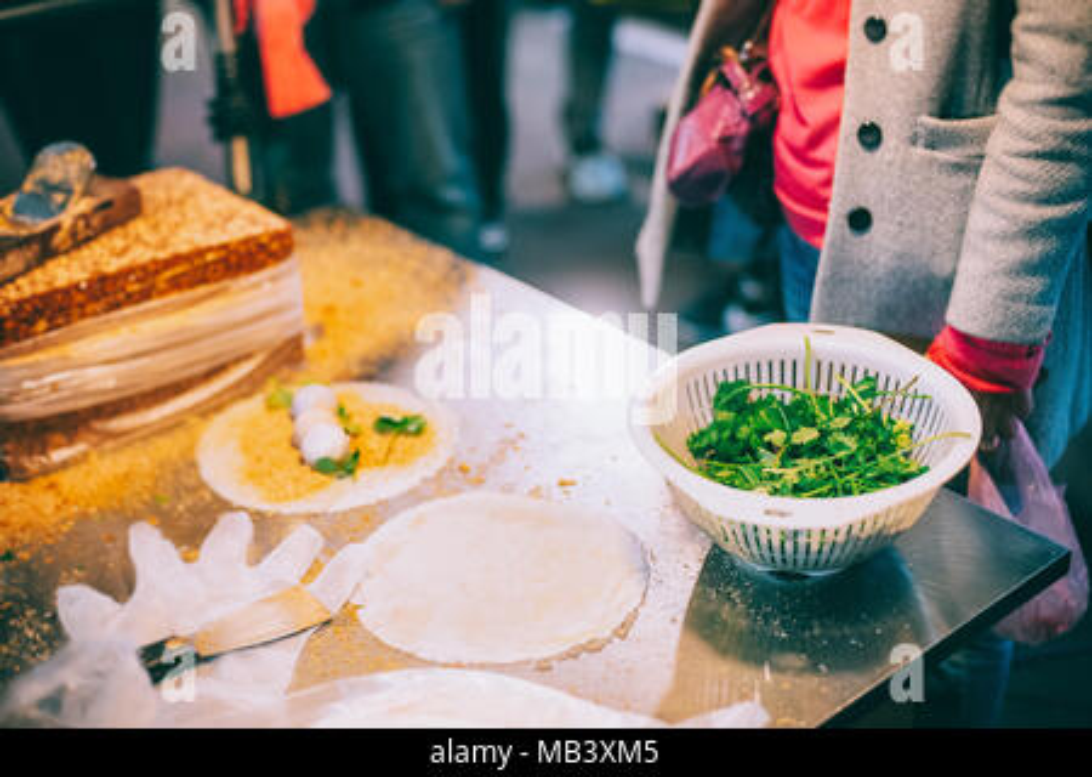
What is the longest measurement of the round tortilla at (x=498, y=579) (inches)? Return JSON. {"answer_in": 8.2}
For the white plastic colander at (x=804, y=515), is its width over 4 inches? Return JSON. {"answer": true}
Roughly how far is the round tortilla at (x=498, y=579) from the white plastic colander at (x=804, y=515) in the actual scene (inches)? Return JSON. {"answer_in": 9.4}
